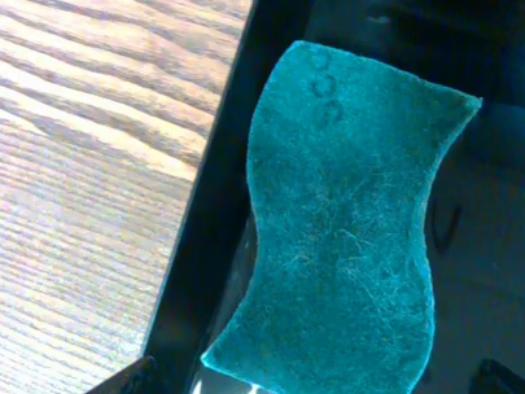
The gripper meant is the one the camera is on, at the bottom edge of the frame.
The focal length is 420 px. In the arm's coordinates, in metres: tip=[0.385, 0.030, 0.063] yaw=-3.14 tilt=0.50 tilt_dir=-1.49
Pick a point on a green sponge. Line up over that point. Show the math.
Green sponge: pixel (324, 340)
Where the gripper would land: (319, 342)
Error right in the image: about 0.002 m
Error up in the image: about 0.001 m
Image right, in the arm's axes = (cos(yaw), sin(yaw)) = (cos(-3.14), sin(-3.14)) = (-1.000, -0.002)
Image up, in the arm's axes = (-sin(yaw), cos(yaw)) = (0.002, -1.000)
Move = error right * image right + error up * image up = 0.002 * (-1.000, -0.002) + 0.001 * (0.002, -1.000) = (-0.002, -0.001) m
Target = tip + move = (0.385, 0.030) + (-0.002, -0.001) = (0.383, 0.029) m
Length of the move = sqrt((-0.002)^2 + (-0.001)^2) = 0.002 m
Lined up already (within 0.02 m)? 0.002 < 0.02, so yes
